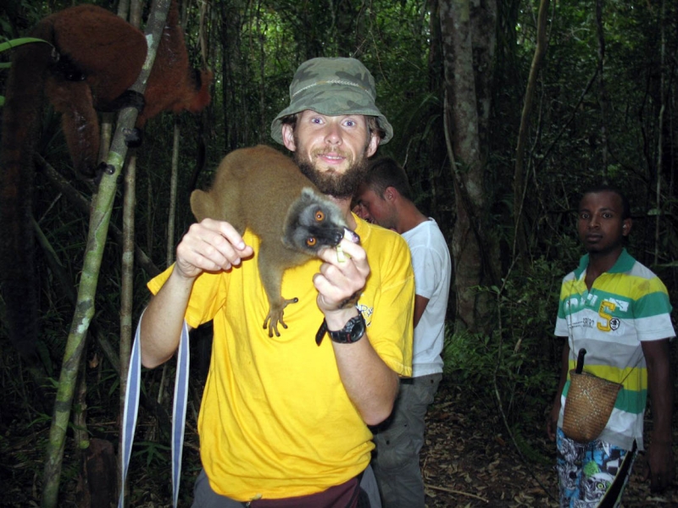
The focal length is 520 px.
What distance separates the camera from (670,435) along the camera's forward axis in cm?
277

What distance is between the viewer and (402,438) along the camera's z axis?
131 inches

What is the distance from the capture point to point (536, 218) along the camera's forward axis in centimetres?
527

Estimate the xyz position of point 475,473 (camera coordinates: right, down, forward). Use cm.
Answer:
(125, 202, 480)

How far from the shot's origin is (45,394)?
3898 millimetres

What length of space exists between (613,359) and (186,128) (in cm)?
413

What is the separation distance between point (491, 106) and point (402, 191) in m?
2.08

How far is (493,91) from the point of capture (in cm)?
532

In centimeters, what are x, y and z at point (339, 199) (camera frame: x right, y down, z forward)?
(0, -22, 209)

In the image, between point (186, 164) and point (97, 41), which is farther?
point (186, 164)

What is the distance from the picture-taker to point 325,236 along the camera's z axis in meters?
1.98

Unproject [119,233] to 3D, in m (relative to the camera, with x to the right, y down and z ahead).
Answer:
(-1.36, -0.13, 3.23)

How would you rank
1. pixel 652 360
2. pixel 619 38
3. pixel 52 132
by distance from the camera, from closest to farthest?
pixel 652 360 < pixel 52 132 < pixel 619 38

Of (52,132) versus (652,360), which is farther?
(52,132)

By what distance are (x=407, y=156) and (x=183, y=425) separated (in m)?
4.04

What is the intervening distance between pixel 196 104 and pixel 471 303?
3.19 m

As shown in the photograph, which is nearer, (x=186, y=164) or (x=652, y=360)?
(x=652, y=360)

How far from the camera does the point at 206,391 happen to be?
1.96 metres

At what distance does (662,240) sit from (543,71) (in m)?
2.27

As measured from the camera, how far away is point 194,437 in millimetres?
4660

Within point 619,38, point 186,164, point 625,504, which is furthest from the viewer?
point 619,38

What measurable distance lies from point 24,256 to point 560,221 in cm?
583

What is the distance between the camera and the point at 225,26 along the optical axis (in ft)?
14.9
